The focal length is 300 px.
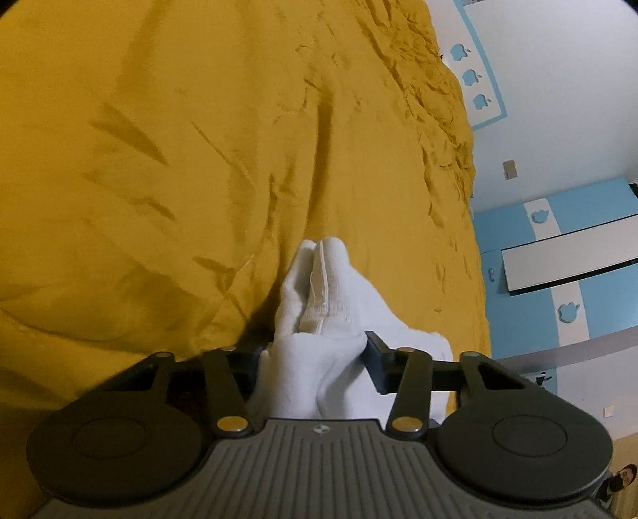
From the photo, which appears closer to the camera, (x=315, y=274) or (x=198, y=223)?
(x=198, y=223)

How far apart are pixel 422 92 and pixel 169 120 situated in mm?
1039

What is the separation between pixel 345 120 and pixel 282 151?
0.113 meters

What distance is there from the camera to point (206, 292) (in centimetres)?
10.2

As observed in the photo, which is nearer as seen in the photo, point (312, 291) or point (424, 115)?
point (312, 291)

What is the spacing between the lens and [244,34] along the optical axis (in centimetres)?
14.2

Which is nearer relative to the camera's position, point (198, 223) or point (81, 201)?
point (81, 201)

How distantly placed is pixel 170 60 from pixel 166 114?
0.104 ft

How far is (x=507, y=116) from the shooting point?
1.421 metres

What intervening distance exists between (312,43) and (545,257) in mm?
2025

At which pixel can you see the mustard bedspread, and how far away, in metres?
(159, 160), 0.089 metres

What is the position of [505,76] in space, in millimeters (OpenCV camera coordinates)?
(1091, -1100, 1222)

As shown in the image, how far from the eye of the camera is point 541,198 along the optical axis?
181.1 cm

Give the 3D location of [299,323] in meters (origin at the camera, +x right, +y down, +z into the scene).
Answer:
(-0.009, 0.026, 0.126)

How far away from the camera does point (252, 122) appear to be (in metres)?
0.135

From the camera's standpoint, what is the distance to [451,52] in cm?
117.8

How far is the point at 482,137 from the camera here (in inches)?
63.07

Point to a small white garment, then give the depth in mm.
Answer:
(331,288), 132 mm

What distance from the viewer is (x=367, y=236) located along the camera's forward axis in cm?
22.9
